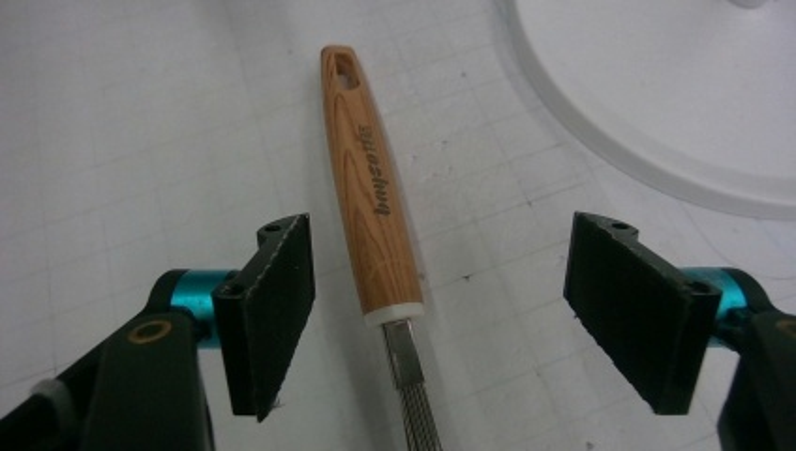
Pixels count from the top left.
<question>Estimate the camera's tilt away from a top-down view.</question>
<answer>19 deg.</answer>
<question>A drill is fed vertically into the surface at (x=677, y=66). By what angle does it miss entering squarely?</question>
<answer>0 deg.</answer>
